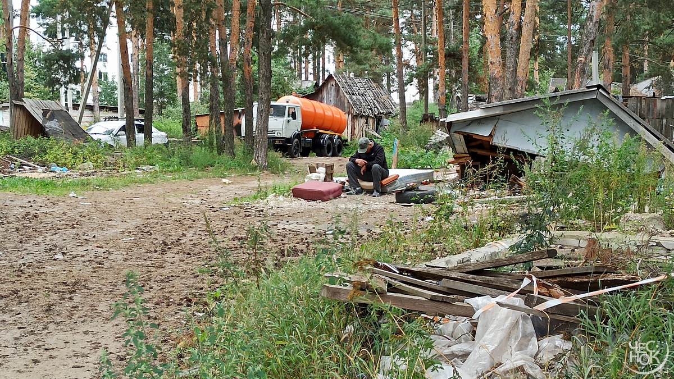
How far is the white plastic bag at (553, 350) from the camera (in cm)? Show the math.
Edges: (536, 360), (570, 341)
True span: about 22.2 cm
Apparent span = sqrt((570 - 536)^2 + (360 - 341)^2) = 39 px
Focal length: about 630 px
Distance = focal length * true span / apparent span = 630 * 22.2 / 39 = 358.6 cm
